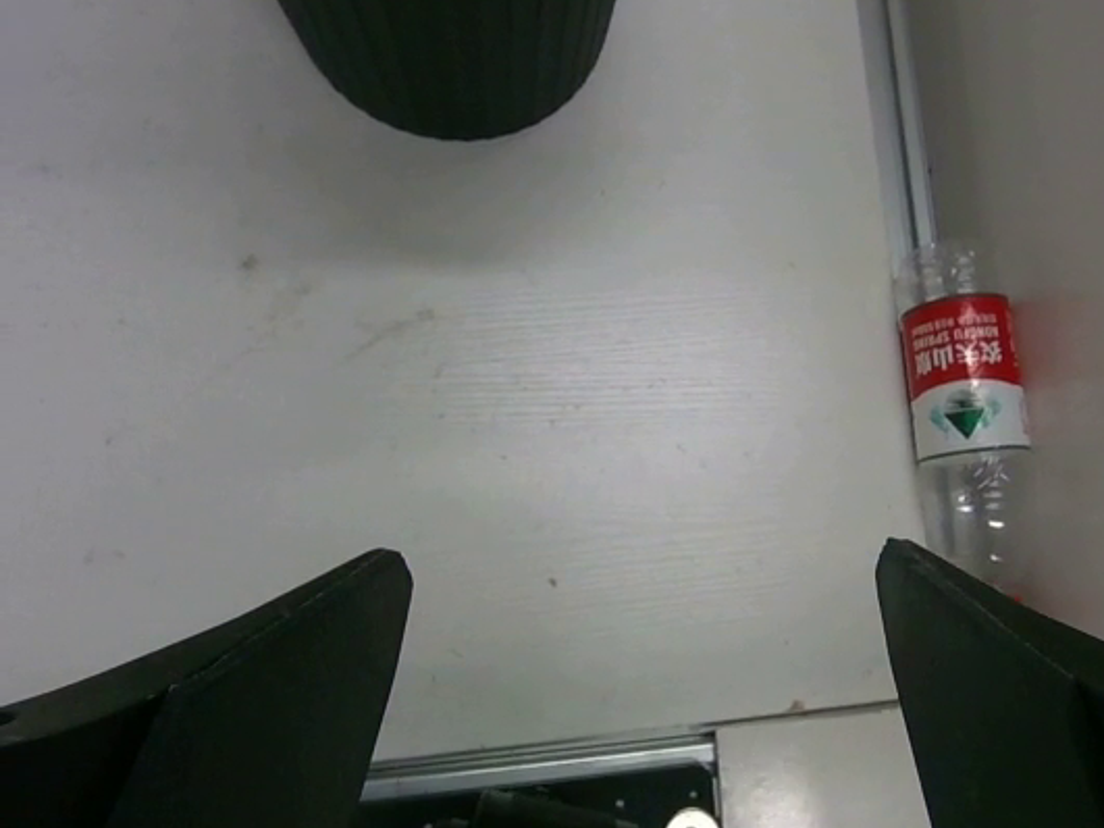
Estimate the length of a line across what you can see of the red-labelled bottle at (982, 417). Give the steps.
True size ≈ 6.2 cm
Opposite edges: (913, 426), (1026, 412)
Apparent size = √((1026 − 913)² + (426 − 412)²) = 114 px
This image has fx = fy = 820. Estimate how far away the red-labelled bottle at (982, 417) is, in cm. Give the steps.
Distance = focal length × true size ÷ apparent size = 820 × 6.2 ÷ 114 = 44.6 cm
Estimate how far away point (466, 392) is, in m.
0.454
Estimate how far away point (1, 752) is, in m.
0.063
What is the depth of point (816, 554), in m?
0.472
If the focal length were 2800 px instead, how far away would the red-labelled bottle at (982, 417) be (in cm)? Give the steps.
Distance = focal length × true size ÷ apparent size = 2800 × 6.2 ÷ 114 = 152.3 cm
